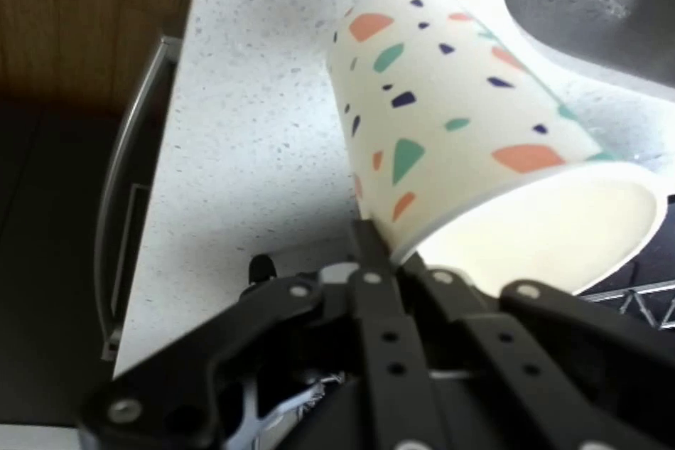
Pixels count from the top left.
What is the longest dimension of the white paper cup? roughly 13 centimetres
